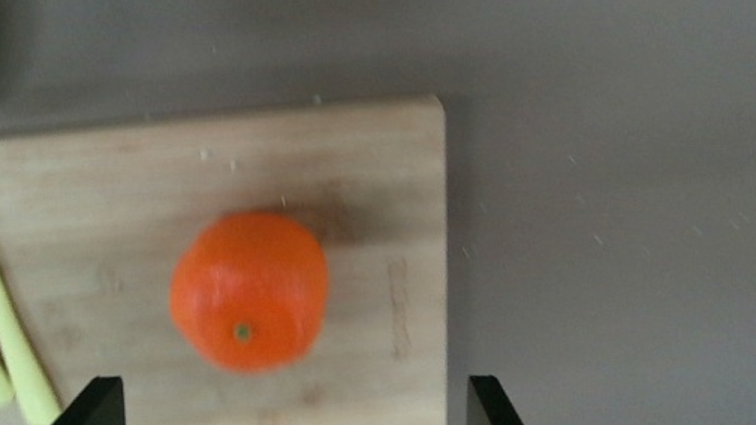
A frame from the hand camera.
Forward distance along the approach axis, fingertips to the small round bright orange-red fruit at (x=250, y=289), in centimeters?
It's 8.0 cm.
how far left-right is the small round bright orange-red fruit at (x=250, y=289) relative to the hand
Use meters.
0.025 m to the left, more or less.
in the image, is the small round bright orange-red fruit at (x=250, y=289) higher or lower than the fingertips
In the image, the small round bright orange-red fruit at (x=250, y=289) appears higher than the fingertips.
